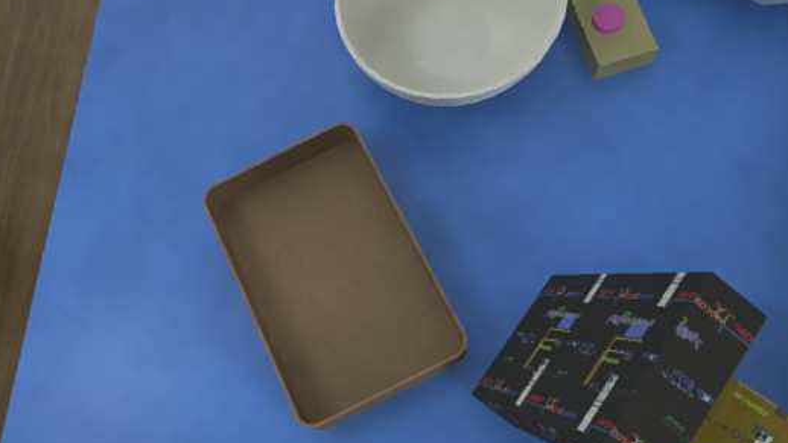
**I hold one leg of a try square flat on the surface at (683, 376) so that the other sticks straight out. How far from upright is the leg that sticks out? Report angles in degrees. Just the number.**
23

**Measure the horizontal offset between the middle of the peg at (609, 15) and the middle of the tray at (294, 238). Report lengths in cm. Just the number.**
24

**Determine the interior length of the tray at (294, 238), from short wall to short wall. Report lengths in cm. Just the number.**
16

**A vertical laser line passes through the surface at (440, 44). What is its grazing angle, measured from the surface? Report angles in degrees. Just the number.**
90

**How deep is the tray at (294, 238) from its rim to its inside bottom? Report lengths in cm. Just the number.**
3

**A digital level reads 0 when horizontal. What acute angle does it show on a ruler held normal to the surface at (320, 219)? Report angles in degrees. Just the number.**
90

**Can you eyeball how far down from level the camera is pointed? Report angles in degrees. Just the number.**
71

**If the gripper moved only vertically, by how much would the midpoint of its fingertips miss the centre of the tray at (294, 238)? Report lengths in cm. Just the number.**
14

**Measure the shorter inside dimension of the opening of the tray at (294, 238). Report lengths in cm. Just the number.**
11

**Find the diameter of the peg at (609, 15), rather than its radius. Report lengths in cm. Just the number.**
2

